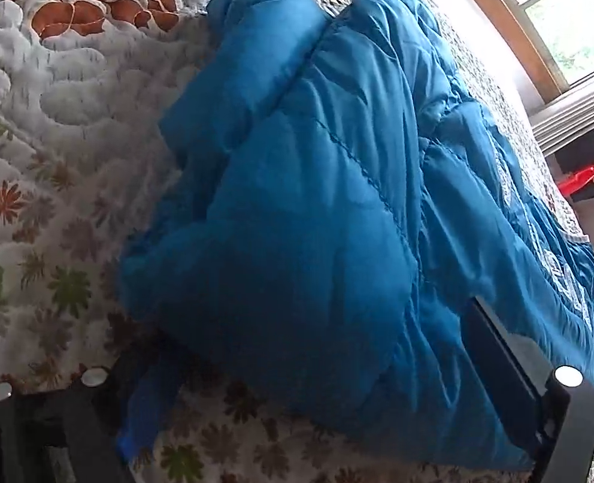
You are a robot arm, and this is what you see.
Query: How far is the point at (x=407, y=256) from the point at (x=365, y=112)?
A: 2.0 cm
B: 4.3 cm
Result: B
Query: distance the point at (x=443, y=390) and the point at (x=521, y=108)
A: 48.2 cm
B: 13.0 cm
C: 25.1 cm
D: 92.8 cm
Result: D
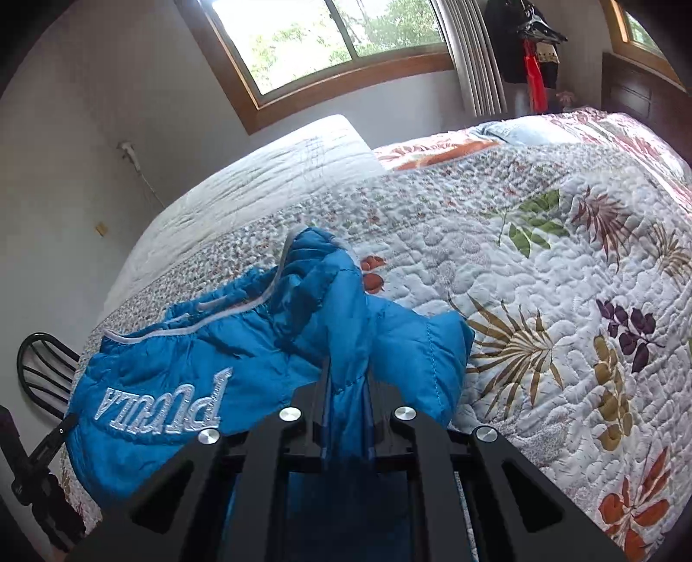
Query: How far is the point at (x=561, y=302) from the point at (x=255, y=383)?
A: 17.2 cm
B: 25.5 cm
Result: B
Query: distance the point at (x=522, y=364) and the point at (x=206, y=153)
A: 190.6 cm
B: 107.6 cm
Result: A
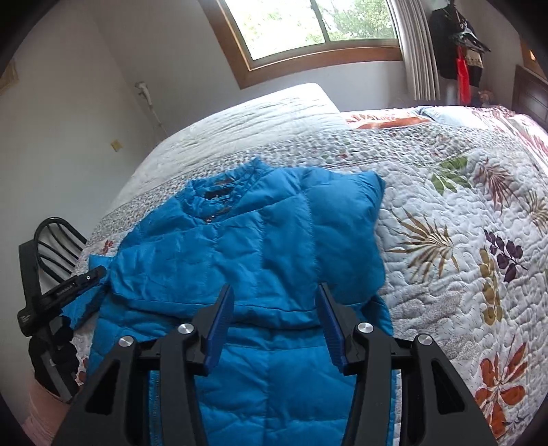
Query: How far is the point at (x=233, y=219) from the point at (x=420, y=118)?
A: 83.4 cm
B: 54.7 cm
C: 35.8 cm
D: 127.3 cm
Result: B
Query: distance the point at (x=185, y=96) and the point at (x=139, y=120)
A: 11.3 cm
B: 24.4 cm
C: 52.4 cm
Result: C
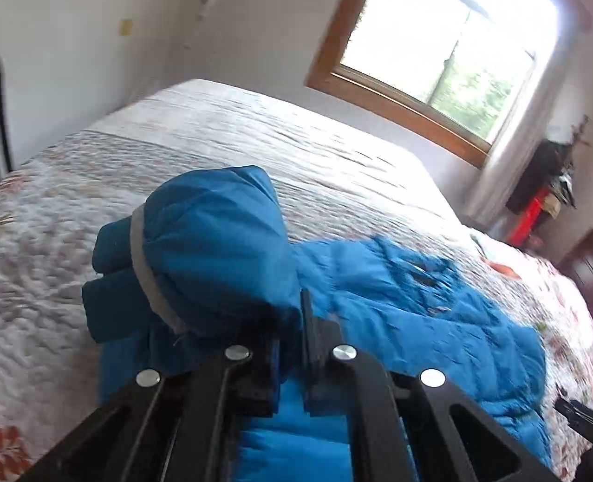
Query: How far is the point at (x=170, y=58) from the point at (x=161, y=19)?
A: 30.3 cm
B: 67.6 cm
C: 20.3 cm
D: 45.3 cm
Result: A
Query: distance the point at (x=533, y=223) and the point at (x=182, y=281)
A: 275.4 cm
B: 160.2 cm
C: 93.2 cm
Result: A
